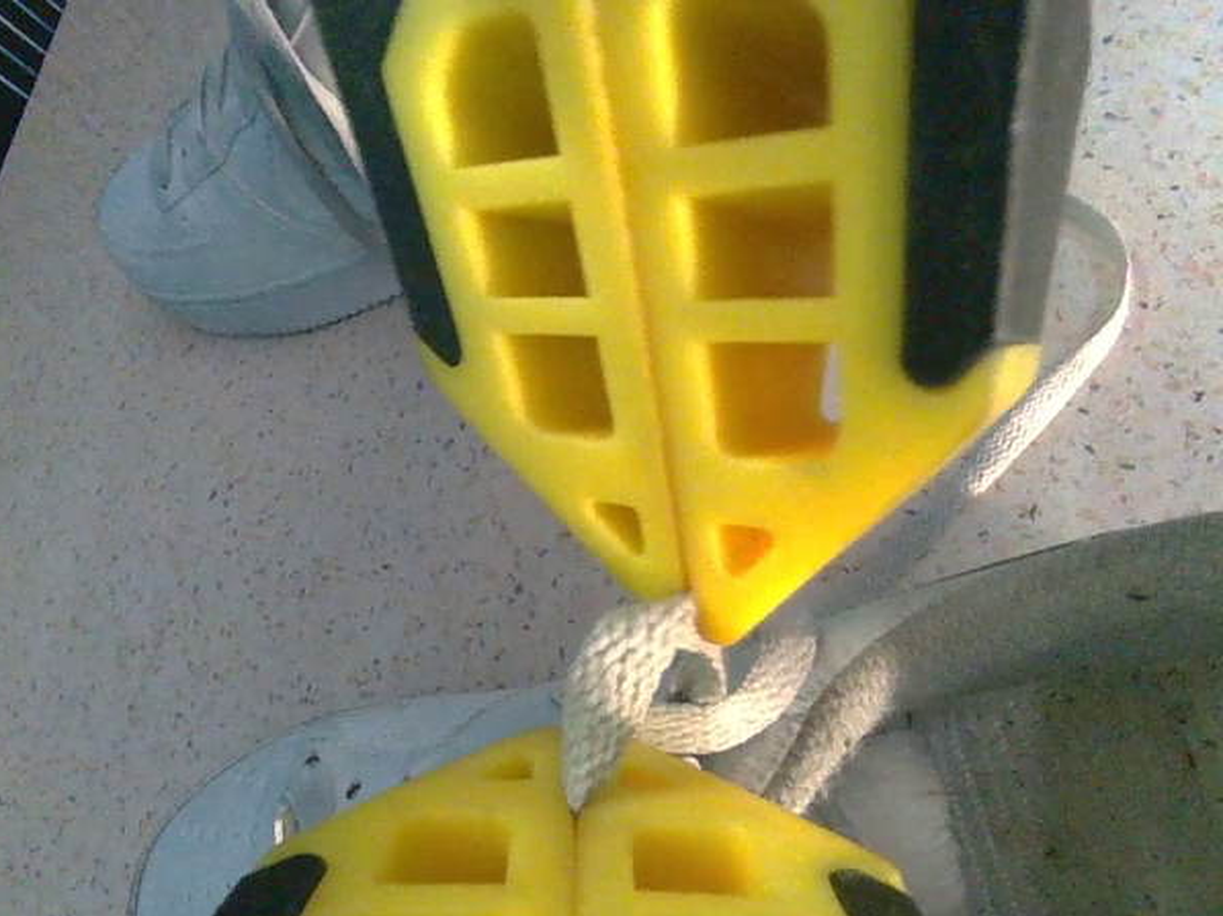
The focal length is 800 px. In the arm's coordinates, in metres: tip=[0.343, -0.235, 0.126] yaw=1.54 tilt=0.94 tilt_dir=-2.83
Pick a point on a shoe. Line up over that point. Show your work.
Shoe: at (236, 220)
Where the gripper would land: (780, 806)
Offset right in the image ~ -0.149 m
Offset up in the image ~ 0.178 m
Image right, in the arm's axes = (cos(yaw), sin(yaw)) = (cos(1.54), sin(1.54)) = (0.031, 1.000)
Image up, in the arm's axes = (-sin(yaw), cos(yaw)) = (-1.000, 0.031)
Move = offset right * image right + offset up * image up = -0.149 * (0.031, 1.000) + 0.178 * (-1.000, 0.031) = (-0.183, -0.143) m
Target = tip + move = (0.343, -0.235) + (-0.183, -0.143) = (0.160, -0.378) m
Length of the move = sqrt((-0.183)**2 + (-0.143)**2) = 0.232 m
Lined up to begin with (within 0.02 m)? 0.232 >= 0.02, so no
